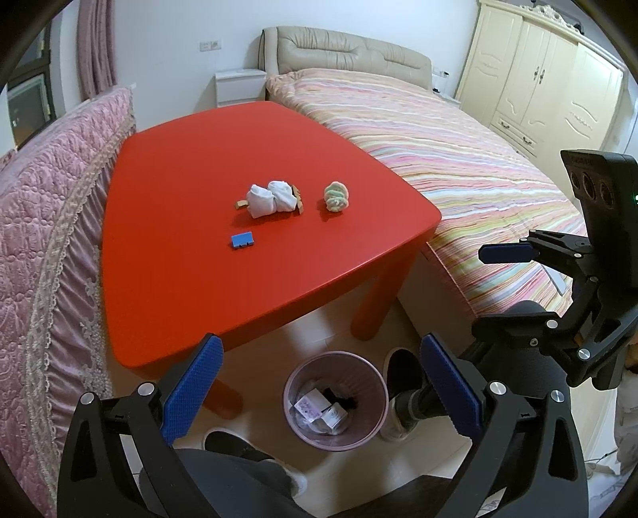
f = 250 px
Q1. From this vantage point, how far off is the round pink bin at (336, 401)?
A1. 57.4 centimeters.

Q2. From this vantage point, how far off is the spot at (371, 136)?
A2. 70.0 centimeters.

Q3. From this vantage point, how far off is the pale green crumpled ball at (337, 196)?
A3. 32.7 centimeters.

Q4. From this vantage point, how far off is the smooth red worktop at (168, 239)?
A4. 27.5 centimeters.

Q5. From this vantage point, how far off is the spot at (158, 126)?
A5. 53.3 centimeters.

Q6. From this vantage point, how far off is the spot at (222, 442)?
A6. 45.8 centimeters.

